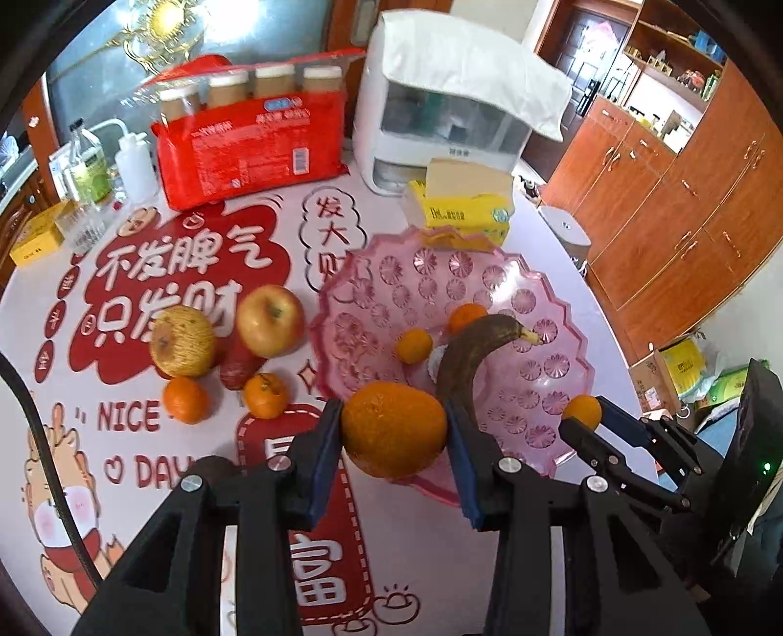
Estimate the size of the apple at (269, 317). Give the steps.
Actual size ≈ 6.4 cm
Edges: (261, 286), (280, 356)
Apparent size = √((280 − 261)² + (356 − 286)²) = 73 px
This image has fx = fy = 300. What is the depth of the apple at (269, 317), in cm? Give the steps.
Distance = focal length × actual size ÷ apparent size = 300 × 6.4 ÷ 73 = 26.3 cm
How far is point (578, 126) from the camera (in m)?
1.736
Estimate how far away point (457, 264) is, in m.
0.331
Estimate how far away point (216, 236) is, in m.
0.345
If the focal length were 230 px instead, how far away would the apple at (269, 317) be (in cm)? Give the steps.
Distance = focal length × actual size ÷ apparent size = 230 × 6.4 ÷ 73 = 20.2 cm
